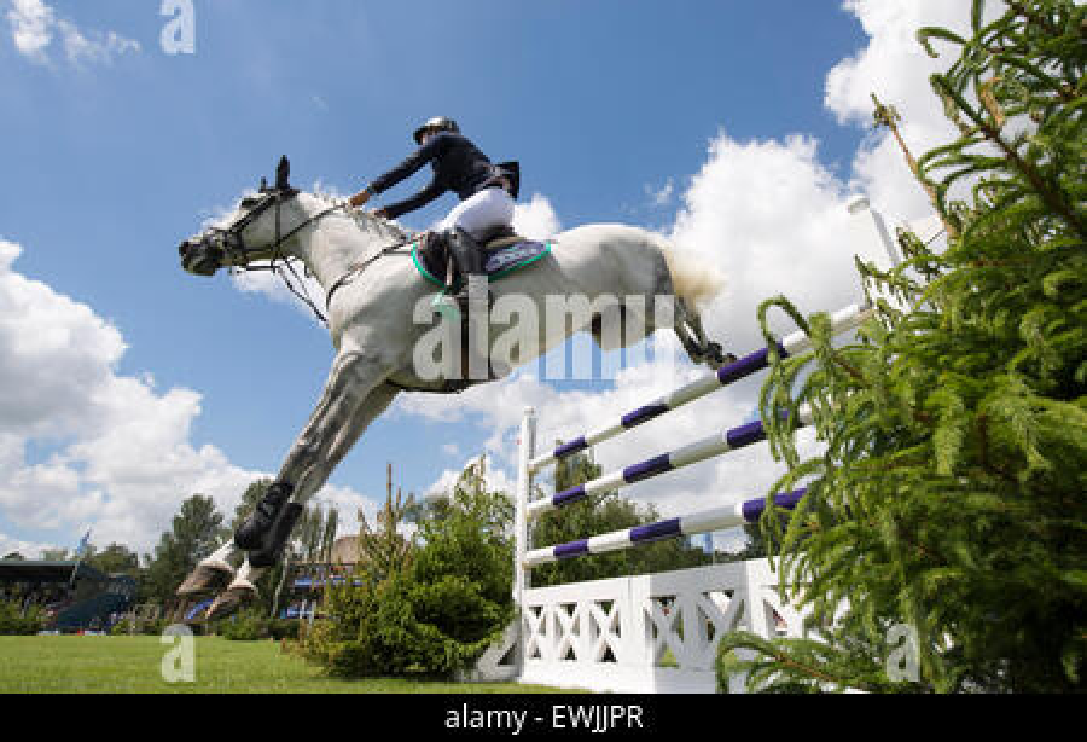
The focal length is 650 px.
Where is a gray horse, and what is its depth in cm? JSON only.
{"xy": [411, 332], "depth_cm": 288.5}
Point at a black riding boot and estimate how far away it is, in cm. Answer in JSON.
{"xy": [467, 267], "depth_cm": 286.9}
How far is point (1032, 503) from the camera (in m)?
1.092
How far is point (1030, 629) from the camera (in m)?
1.153
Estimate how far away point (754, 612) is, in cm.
222.2
